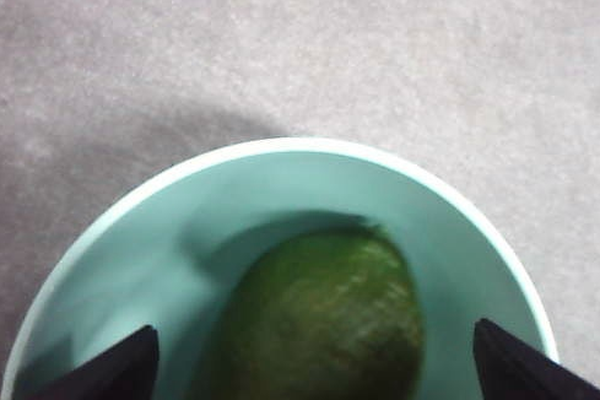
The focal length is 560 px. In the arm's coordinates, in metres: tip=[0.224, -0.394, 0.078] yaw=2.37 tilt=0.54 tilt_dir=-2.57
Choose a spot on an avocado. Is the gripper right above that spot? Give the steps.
Avocado: at (309, 365)
Going straight down, the gripper lands at: (321, 337)
Offset right in the picture ≈ -0.002 m
Offset up in the picture ≈ -0.006 m
Picture right, in the arm's axes = (cos(yaw), sin(yaw)) = (cos(2.37), sin(2.37)) = (-0.717, 0.697)
Picture up, in the arm's axes = (-sin(yaw), cos(yaw)) = (-0.697, -0.717)
Move = offset right × picture right + offset up × picture up = -0.002 × (-0.717, 0.697) + (-0.006) × (-0.697, -0.717) = (0.006, 0.003) m
Goal = tip + move = (0.224, -0.394) + (0.006, 0.003) = (0.230, -0.391) m
Length of the move = √(0.006² + 0.003²) = 0.007 m
Lined up (within 0.02 m)? 0.007 < 0.02, so yes
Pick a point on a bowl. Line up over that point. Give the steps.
Bowl: at (161, 239)
Going straight down, the gripper lands at: (321, 337)
Offset right in the picture ≈ -0.039 m
Offset up in the picture ≈ 0.024 m
Picture right, in the arm's axes = (cos(yaw), sin(yaw)) = (cos(2.37), sin(2.37)) = (-0.717, 0.697)
Picture up, in the arm's axes = (-sin(yaw), cos(yaw)) = (-0.697, -0.717)
Move = offset right × picture right + offset up × picture up = -0.039 × (-0.717, 0.697) + 0.024 × (-0.697, -0.717) = (0.011, -0.044) m
Goal = tip + move = (0.224, -0.394) + (0.011, -0.044) = (0.235, -0.438) m
Length of the move = √(0.011² + (-0.044)²) = 0.045 m
Lined up before the move (within 0.02 m)? 0.045 ≥ 0.02, so no
